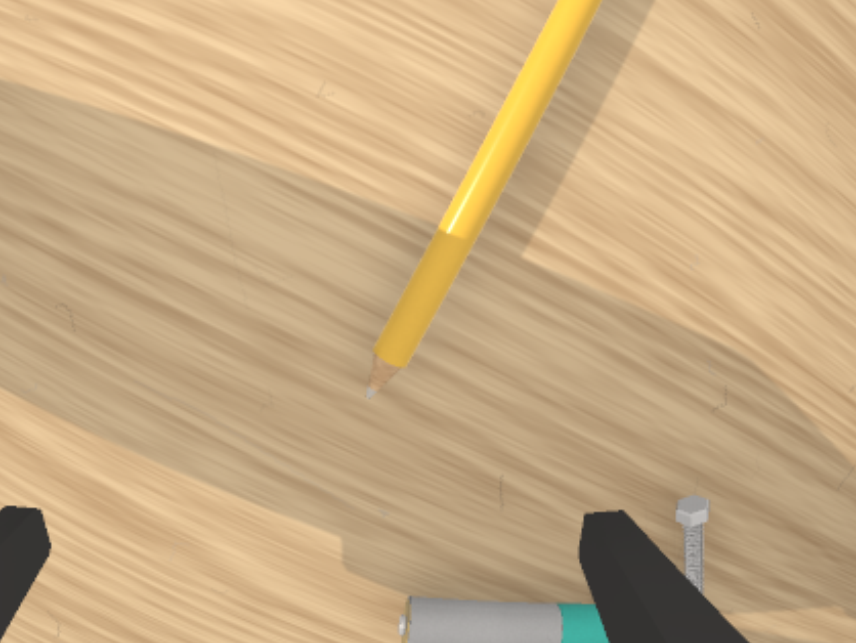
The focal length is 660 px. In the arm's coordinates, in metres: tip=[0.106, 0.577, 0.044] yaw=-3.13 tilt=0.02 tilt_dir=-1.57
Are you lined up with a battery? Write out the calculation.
Battery: pixel (500, 629)
Going straight down, the gripper lands at: (318, 448)
Offset right in the image ≈ 0.041 m
Offset up in the image ≈ -0.041 m
Image right, in the arm's axes = (cos(yaw), sin(yaw)) = (cos(-3.13), sin(-3.13)) = (-1.000, -0.012)
Image up, in the arm's axes = (-sin(yaw), cos(yaw)) = (0.012, -1.000)
Move = offset right × image right + offset up × image up = 0.041 × (-1.000, -0.012) + (-0.041) × (0.012, -1.000) = (-0.041, 0.041) m
New position = tip + move = (0.106, 0.577) + (-0.041, 0.041) = (0.065, 0.618) m
Length of the move = √((-0.041)² + 0.041²) = 0.058 m
Lined up (within 0.02 m)? 0.058 ≥ 0.02, so no
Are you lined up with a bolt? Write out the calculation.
Bolt: pixel (693, 519)
Going straight down, the gripper lands at: (318, 448)
Offset right in the image ≈ 0.086 m
Offset up in the image ≈ -0.018 m
Image right, in the arm's axes = (cos(yaw), sin(yaw)) = (cos(-3.13), sin(-3.13)) = (-1.000, -0.012)
Image up, in the arm's axes = (-sin(yaw), cos(yaw)) = (0.012, -1.000)
Move = offset right × image right + offset up × image up = 0.086 × (-1.000, -0.012) + (-0.018) × (0.012, -1.000) = (-0.086, 0.017) m
New position = tip + move = (0.106, 0.577) + (-0.086, 0.017) = (0.020, 0.594) m
Length of the move = √((-0.086)² + 0.017²) = 0.088 m
Lined up (within 0.02 m)? 0.088 ≥ 0.02, so no
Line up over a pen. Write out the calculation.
Pen: pixel (521, 111)
Going straight down, the gripper lands at: (318, 448)
Offset right in the image ≈ 0.040 m
Offset up in the image ≈ 0.070 m
Image right, in the arm's axes = (cos(yaw), sin(yaw)) = (cos(-3.13), sin(-3.13)) = (-1.000, -0.012)
Image up, in the arm's axes = (-sin(yaw), cos(yaw)) = (0.012, -1.000)
Move = offset right × image right + offset up × image up = 0.040 × (-1.000, -0.012) + 0.070 × (0.012, -1.000) = (-0.039, -0.070) m
New position = tip + move = (0.106, 0.577) + (-0.039, -0.070) = (0.067, 0.507) m
Length of the move = √((-0.039)² + (-0.070)²) = 0.080 m
Lined up to begin with (within 0.02 m)? 0.080 ≥ 0.02, so no
